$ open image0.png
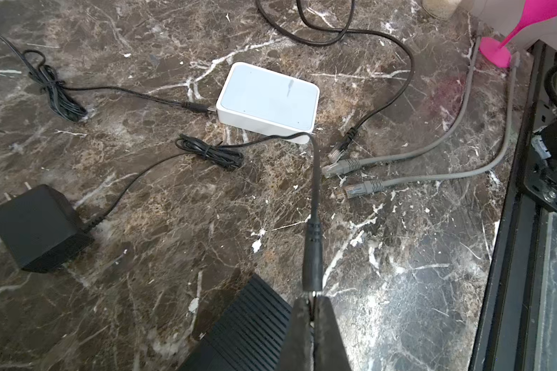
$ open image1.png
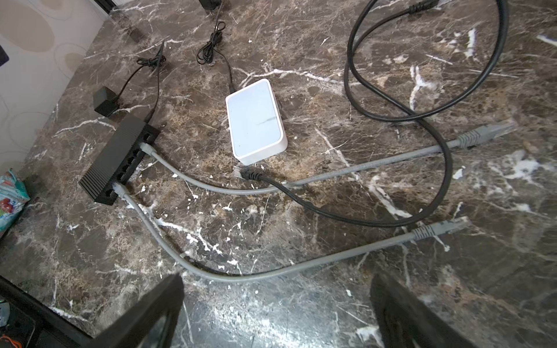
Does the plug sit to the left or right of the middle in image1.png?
left
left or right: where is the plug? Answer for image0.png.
left
